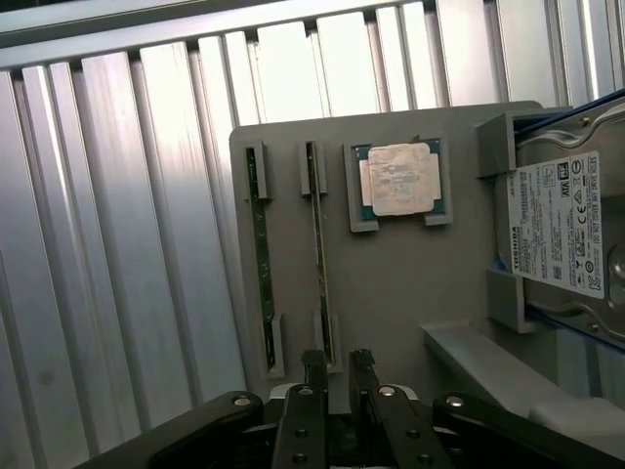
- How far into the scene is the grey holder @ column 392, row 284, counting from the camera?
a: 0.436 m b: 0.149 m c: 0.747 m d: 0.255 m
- d
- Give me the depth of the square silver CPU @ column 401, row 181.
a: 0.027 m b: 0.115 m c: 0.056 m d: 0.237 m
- d
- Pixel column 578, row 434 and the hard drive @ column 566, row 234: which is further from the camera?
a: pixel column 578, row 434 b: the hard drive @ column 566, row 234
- b
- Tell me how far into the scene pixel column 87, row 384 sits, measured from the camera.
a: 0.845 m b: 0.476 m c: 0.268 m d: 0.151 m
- c
